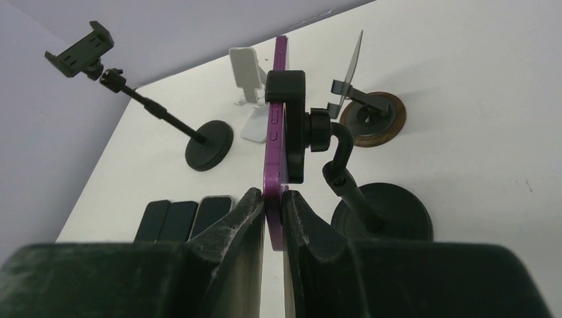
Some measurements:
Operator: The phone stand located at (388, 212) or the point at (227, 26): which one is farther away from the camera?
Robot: The point at (227, 26)
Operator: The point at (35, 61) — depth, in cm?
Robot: 75.4 cm
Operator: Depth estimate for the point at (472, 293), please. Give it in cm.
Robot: 3.0 cm
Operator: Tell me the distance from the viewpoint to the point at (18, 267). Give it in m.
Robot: 0.032 m
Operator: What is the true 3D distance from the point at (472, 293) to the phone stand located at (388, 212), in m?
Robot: 0.316 m
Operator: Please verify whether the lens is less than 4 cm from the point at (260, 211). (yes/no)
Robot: No
